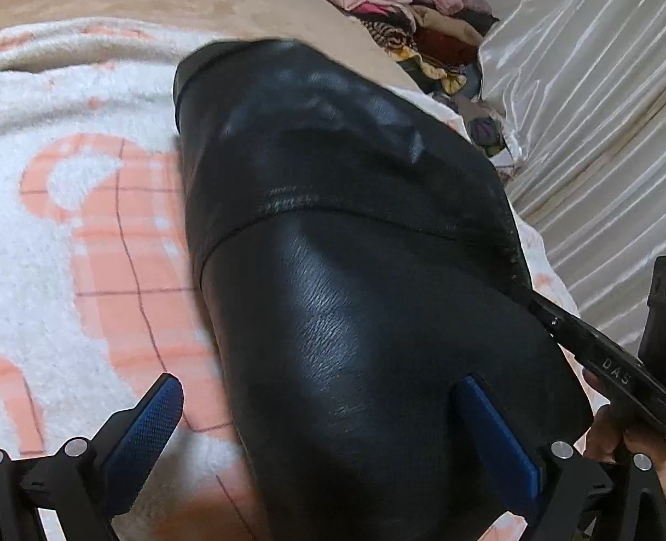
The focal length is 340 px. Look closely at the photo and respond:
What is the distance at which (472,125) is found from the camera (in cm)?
137.4

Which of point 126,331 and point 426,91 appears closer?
point 126,331

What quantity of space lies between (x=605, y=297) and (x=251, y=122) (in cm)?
159.5

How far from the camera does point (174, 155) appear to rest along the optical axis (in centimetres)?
22.8

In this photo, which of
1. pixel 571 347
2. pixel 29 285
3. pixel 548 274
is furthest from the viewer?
pixel 548 274

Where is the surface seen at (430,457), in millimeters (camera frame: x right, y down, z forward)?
(36, 67, 105)

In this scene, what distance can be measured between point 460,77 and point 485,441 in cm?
190.4

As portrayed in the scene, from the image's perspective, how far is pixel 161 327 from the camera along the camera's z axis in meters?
0.156

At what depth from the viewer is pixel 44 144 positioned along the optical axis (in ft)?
0.542

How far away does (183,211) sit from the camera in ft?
0.669

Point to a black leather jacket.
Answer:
(362, 288)

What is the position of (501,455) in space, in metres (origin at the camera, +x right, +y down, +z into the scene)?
(0.047, 0.051, 0.075)

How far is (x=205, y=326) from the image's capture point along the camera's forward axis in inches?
6.69

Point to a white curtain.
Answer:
[619, 118]

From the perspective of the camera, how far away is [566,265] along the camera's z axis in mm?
1298

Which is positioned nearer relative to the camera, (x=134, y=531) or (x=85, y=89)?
(x=134, y=531)

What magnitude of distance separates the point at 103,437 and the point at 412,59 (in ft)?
5.549

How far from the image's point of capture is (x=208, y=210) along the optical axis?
137mm

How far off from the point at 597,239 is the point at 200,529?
1650 mm
